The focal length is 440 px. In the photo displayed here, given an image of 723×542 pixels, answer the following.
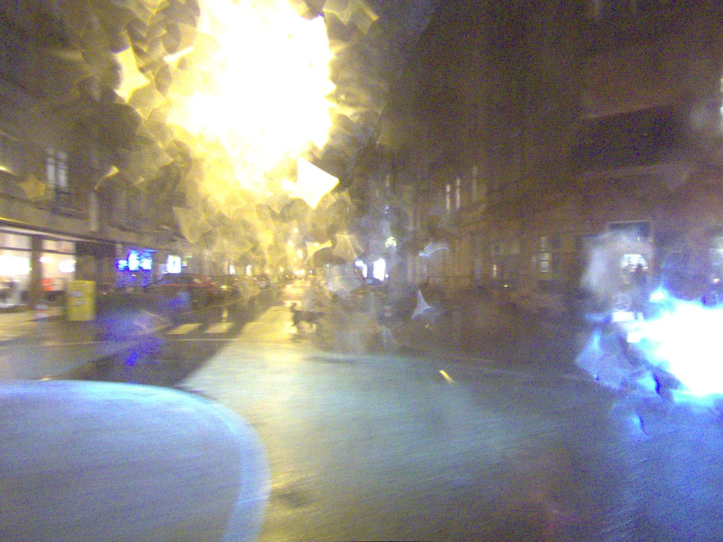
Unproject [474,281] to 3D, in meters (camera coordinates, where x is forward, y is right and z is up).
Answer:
(23.97, 6.17, -0.53)

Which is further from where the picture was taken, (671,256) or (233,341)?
(671,256)

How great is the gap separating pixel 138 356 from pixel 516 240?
17.3 m

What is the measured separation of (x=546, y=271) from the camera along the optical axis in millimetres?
17142

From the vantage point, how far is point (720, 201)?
41.5 ft

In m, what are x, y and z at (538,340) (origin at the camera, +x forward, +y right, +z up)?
(9.76, 3.99, -1.50)

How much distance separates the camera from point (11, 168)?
61.3 feet

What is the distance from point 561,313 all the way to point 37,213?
837 inches

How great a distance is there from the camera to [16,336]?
36.6ft

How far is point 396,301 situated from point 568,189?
716 centimetres

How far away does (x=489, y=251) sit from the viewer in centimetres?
2130

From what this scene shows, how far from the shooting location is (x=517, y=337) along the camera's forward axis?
1007cm

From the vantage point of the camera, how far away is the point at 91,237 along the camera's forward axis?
23.2 m

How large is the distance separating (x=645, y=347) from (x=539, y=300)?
33.7 ft

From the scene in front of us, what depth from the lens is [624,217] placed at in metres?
13.6

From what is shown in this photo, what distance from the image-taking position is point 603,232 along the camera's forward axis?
13.9m

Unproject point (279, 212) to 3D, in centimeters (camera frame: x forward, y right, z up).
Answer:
(4370, -788, 542)

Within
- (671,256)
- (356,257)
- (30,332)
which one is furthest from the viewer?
(356,257)

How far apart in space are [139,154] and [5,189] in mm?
5838

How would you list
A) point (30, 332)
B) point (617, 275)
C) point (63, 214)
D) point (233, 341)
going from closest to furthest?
point (233, 341)
point (30, 332)
point (617, 275)
point (63, 214)

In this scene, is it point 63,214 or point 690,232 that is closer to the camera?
point 690,232

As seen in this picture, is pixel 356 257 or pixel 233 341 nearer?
pixel 233 341

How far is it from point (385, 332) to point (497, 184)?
11060 millimetres
